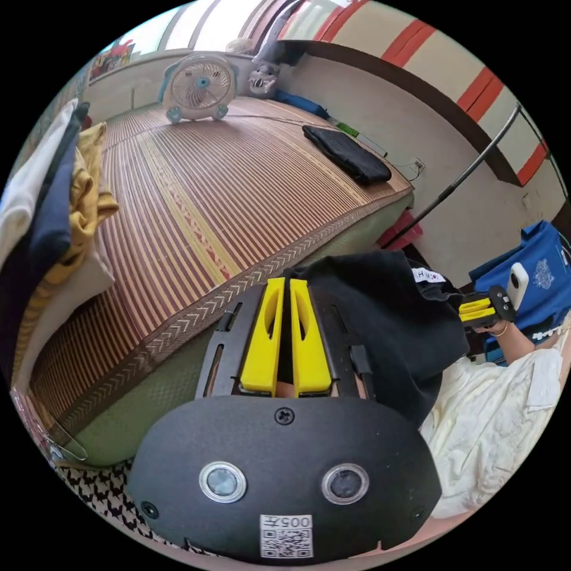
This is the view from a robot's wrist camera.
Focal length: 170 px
What's the depth of the surface at (239,148) in this frame, in cm? Answer in JSON.
Answer:
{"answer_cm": 41}
Now find how far the surface at (194,360) is from the surface at (201,215). In cm, please. Answer in JSON.
Answer:
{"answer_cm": 25}
Assess if the surface at (269,202) is at a larger distance from the camera than the surface at (194,360). Answer in JSON.
Answer:
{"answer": true}
